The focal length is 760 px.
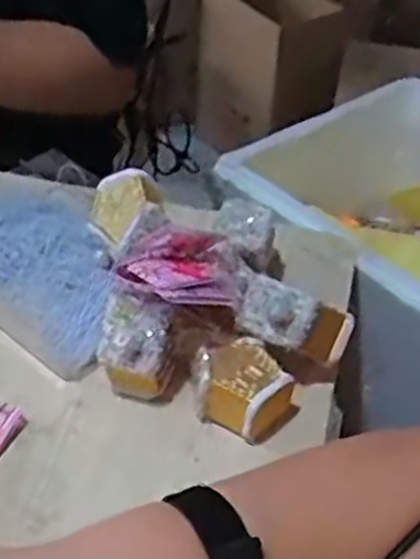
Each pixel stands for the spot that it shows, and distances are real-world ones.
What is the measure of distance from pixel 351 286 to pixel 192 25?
1.392 meters

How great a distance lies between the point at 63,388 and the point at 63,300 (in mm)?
87

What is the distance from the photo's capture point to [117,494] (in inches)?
21.01

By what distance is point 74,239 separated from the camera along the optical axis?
689 mm

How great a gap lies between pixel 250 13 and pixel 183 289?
149.3 cm

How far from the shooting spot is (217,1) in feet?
6.243

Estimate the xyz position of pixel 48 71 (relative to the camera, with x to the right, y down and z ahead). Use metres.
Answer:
(-0.158, -0.202, 0.800)

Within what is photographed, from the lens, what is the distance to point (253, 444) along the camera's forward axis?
0.571 m

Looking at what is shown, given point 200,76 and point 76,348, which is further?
point 200,76

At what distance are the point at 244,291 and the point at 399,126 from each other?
21.94 inches

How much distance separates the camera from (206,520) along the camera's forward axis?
0.328m

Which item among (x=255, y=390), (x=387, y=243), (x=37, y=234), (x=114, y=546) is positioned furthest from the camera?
(x=387, y=243)

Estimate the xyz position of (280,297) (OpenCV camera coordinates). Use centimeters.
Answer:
(5.4, 1.4, 58.3)

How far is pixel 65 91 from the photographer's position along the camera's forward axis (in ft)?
2.703

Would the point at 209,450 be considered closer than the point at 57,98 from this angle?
Yes

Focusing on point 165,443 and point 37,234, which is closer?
point 165,443

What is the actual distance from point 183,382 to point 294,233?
23.5cm

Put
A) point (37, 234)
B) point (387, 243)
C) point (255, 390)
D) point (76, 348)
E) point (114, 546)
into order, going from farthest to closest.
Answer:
point (387, 243)
point (37, 234)
point (76, 348)
point (255, 390)
point (114, 546)

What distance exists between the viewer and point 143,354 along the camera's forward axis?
0.553 metres

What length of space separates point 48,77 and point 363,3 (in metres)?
1.943

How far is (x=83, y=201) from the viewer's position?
792 mm

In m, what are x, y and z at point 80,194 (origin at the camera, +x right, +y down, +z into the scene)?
(-0.130, -0.083, 0.796)

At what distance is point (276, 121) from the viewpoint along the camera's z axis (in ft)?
7.147
